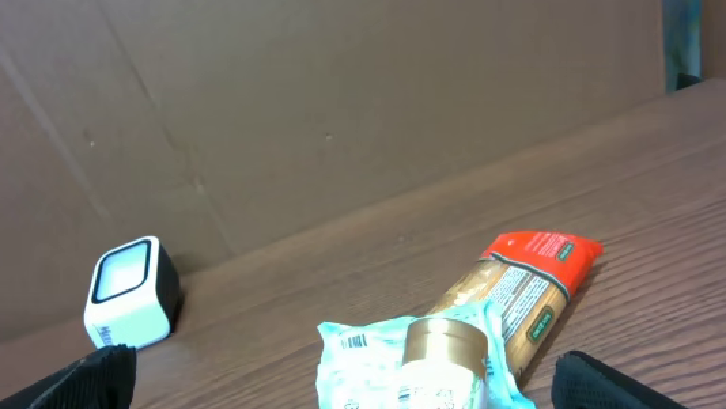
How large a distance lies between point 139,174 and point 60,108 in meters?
0.124

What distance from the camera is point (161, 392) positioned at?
1.369ft

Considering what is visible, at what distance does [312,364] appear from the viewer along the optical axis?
0.384 metres

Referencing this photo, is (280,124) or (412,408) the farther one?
(280,124)

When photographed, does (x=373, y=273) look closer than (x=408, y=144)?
Yes

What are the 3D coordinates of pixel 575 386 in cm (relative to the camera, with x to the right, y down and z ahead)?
(4.2, 3.6, 8.8)

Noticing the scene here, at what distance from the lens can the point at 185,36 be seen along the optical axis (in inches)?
21.04

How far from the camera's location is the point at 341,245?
0.567 metres

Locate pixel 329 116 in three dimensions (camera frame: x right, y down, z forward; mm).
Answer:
(-45, -119, 594)

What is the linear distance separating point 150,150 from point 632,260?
1.852 feet

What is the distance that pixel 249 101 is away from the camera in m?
0.573

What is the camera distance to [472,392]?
0.221m

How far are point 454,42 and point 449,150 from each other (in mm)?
143

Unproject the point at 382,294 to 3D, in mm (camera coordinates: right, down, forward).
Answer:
(19, 90, 443)

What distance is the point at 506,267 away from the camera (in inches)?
14.20

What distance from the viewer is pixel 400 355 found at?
0.280m

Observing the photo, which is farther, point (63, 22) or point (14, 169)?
point (14, 169)

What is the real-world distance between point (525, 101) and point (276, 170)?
0.358m

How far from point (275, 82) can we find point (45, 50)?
0.280m

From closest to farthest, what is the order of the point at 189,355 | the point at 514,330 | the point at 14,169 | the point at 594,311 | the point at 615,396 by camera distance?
the point at 615,396
the point at 514,330
the point at 594,311
the point at 189,355
the point at 14,169

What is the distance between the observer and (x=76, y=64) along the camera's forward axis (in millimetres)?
531

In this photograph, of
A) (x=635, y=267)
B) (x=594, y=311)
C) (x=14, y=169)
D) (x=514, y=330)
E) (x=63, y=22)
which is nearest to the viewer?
(x=514, y=330)

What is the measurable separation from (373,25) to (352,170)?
0.193 m
